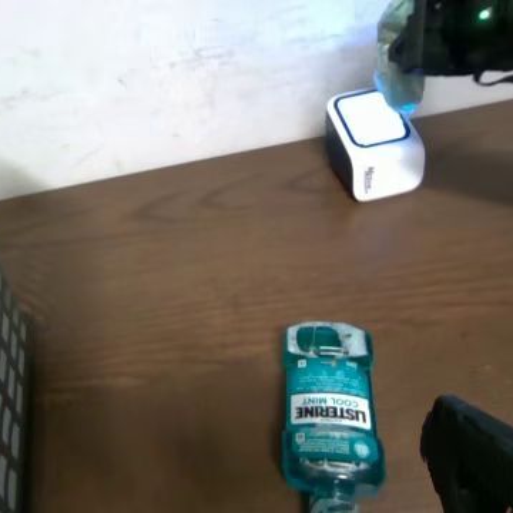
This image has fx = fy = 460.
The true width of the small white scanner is 10.2cm.
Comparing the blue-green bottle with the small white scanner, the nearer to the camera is the blue-green bottle.
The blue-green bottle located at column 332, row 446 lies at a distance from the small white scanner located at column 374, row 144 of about 35.3cm.
